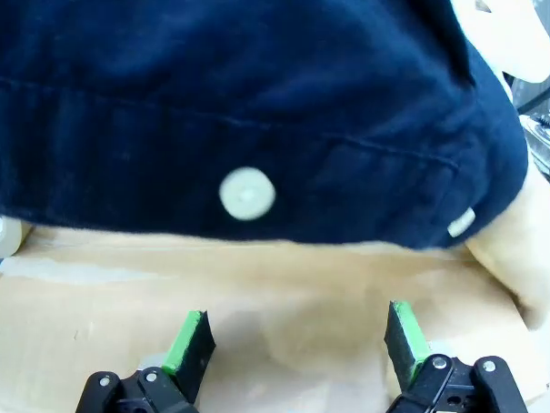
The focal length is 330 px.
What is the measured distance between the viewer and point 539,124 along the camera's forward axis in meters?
0.77

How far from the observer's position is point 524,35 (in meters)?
0.39

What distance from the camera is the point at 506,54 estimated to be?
0.45 meters

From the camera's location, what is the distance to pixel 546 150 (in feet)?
2.31

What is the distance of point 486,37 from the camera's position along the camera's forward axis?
48.0 centimetres

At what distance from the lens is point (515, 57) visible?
0.43 metres

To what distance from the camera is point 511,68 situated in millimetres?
459
